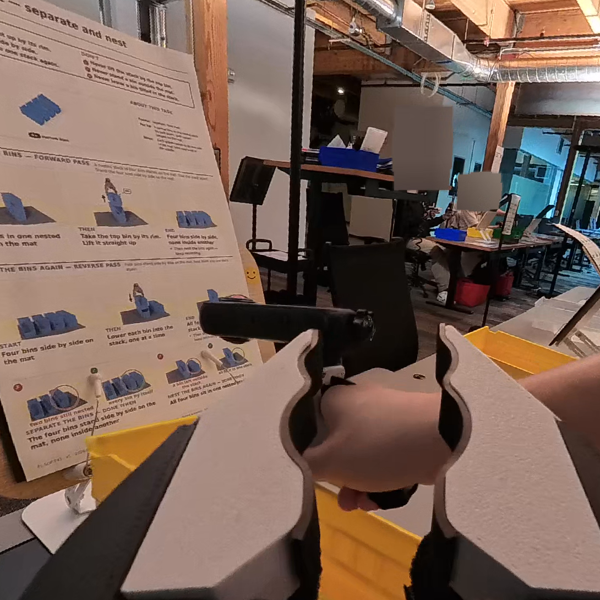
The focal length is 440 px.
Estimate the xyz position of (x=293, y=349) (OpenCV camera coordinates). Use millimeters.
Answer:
(0, 15, 121)

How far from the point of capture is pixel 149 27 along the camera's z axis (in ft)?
15.426

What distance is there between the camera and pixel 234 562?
6.4 cm

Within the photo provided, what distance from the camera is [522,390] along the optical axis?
92 millimetres

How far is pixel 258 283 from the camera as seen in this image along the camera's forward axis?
2.106ft

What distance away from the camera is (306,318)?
0.281 m

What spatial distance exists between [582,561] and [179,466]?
7.1cm

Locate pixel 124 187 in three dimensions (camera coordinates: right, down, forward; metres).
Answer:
(-0.176, -0.109, 0.541)

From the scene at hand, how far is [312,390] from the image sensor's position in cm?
13.0

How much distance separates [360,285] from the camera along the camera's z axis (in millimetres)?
1312

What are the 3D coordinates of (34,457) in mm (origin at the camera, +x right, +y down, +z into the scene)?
(-230, 147, 429)

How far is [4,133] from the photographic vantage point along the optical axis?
47.4cm

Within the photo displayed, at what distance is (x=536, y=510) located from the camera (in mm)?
63
